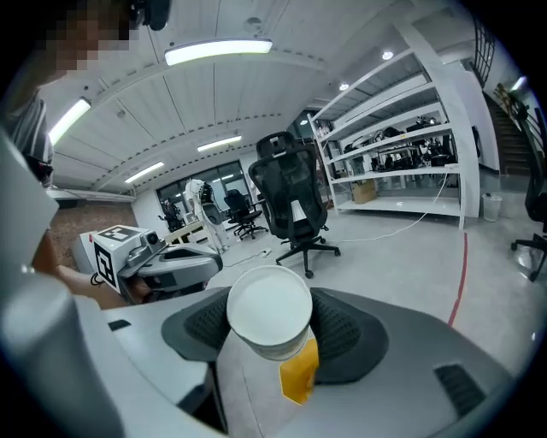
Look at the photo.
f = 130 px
| pixel (231, 139) distance from pixel (362, 199) (inches) | 126.2 |
| pixel (305, 167) distance from lens (inches) | 33.6 |
| nearer the camera, pixel (350, 281) or pixel (232, 125) | pixel (350, 281) |
| pixel (379, 257) or pixel (362, 199) nearer camera | pixel (379, 257) |
| pixel (379, 138) depth from viewpoint (inches) | 44.6 |
| estimated depth of pixel (231, 139) (inches) | 111.9 |
